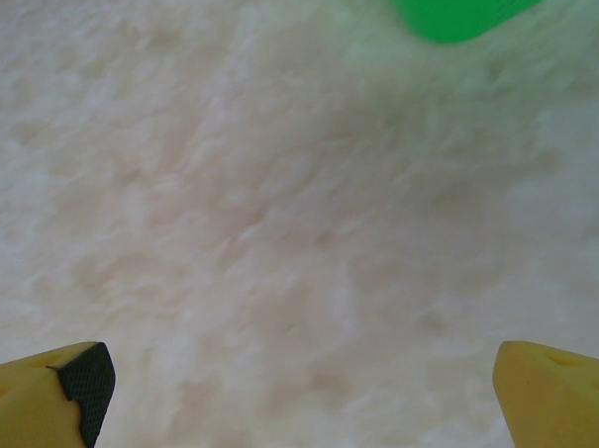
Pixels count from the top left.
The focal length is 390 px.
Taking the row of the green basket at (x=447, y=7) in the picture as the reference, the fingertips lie below it.
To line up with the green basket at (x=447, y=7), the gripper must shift right.
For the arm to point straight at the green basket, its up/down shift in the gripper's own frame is 8 cm up.
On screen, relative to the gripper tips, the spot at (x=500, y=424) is lower.
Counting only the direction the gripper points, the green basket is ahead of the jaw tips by 16 cm.
